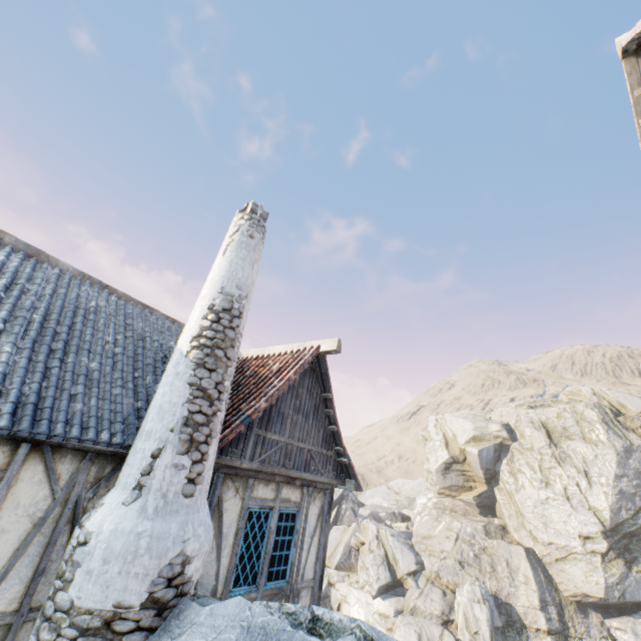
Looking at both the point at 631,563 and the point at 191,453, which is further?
the point at 631,563

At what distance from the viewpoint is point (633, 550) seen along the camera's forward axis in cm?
2216

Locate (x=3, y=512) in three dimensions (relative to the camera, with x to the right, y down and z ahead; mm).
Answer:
(-3792, 2294, 3834)

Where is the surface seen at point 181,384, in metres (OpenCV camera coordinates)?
(-2.08, 0.96, 4.82)

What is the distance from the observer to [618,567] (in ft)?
70.7

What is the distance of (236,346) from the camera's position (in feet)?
18.3

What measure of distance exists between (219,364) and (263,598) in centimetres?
455

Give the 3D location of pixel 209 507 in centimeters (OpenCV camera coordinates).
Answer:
(-182, 307, 527)

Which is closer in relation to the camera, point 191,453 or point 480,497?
point 191,453

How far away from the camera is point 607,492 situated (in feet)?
77.0

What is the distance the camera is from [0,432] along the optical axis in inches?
142

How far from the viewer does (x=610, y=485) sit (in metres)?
23.6

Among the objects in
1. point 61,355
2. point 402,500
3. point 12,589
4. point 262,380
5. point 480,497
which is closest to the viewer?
point 12,589

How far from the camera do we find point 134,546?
3699 mm

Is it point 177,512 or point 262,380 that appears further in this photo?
point 262,380

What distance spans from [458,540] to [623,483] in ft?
42.4

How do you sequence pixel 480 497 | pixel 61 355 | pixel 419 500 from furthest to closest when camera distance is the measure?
pixel 419 500
pixel 480 497
pixel 61 355

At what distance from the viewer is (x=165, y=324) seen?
780cm

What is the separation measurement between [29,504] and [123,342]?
2.86 metres

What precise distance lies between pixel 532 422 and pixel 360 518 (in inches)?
744

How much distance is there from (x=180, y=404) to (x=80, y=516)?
76.9 inches

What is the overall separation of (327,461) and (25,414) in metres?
5.90

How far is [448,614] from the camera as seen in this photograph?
21.9 metres
